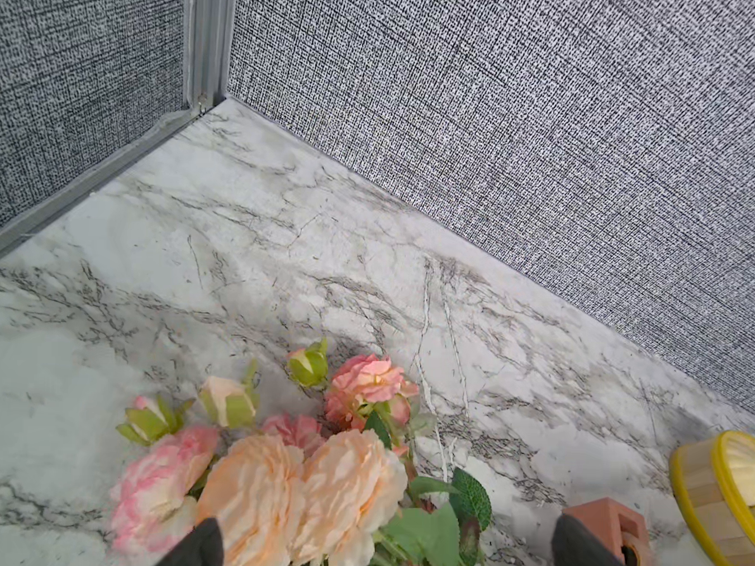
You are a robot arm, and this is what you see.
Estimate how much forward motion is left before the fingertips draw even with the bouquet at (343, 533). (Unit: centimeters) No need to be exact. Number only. 6
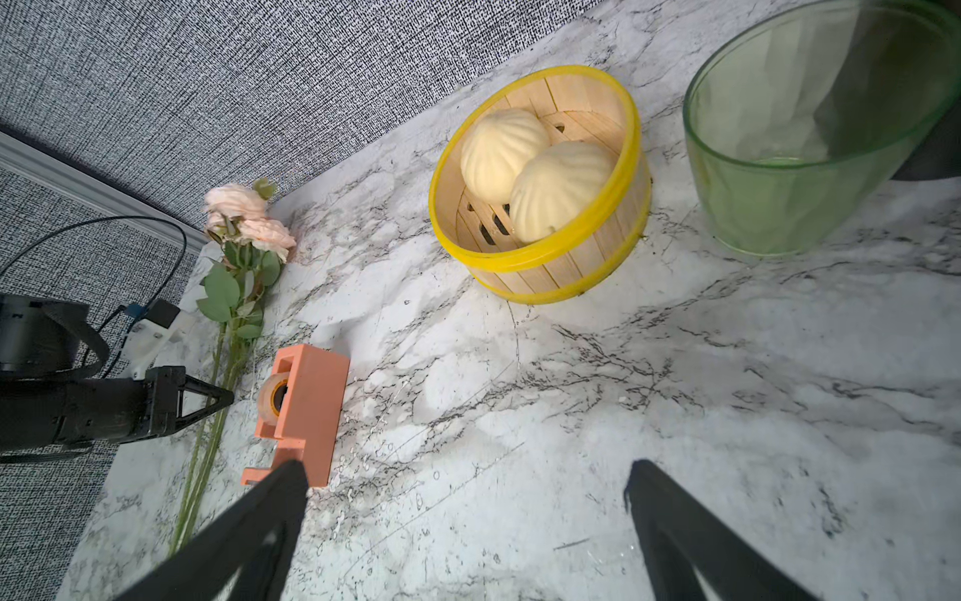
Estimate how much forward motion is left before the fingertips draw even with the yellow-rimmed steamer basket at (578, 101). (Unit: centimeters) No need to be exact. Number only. 25
